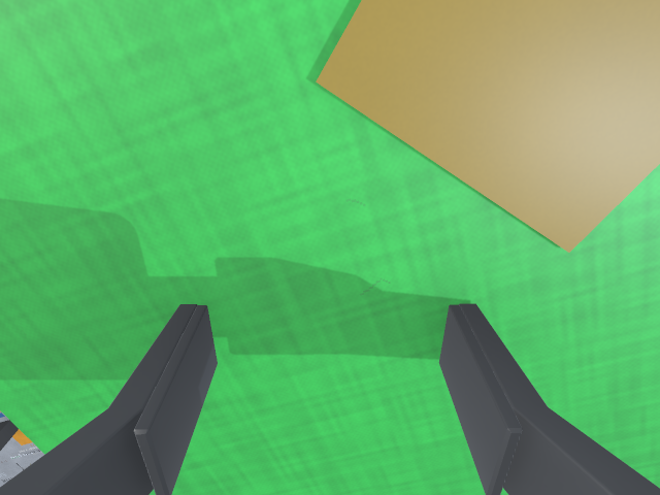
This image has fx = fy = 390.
Prompt: What's the range from the camera to the tile located at (515,97), in metres? Just the number.
Response: 0.067

Prompt: How much is the distance from the point at (477,268) to the tile located at (515,97), in metres? Just the number.
Response: 0.036

Prompt: Find the distance between the point at (20,156) and the point at (289,229). [metres] Just the number.
Response: 0.053

Prompt: Depth-wise, which is further back, the point at (342,342) or the point at (20,156)?
Response: point at (342,342)

Prompt: Less than 0.04 m from the camera: is that where the point at (289,229) is?
Response: no

Prompt: How much distance separates the camera from the point at (462,143), in metres? Just the number.
Response: 0.071

Prompt: Distance of the point at (342,342) relative to the point at (462,143), in metres? Just the number.
Response: 0.053

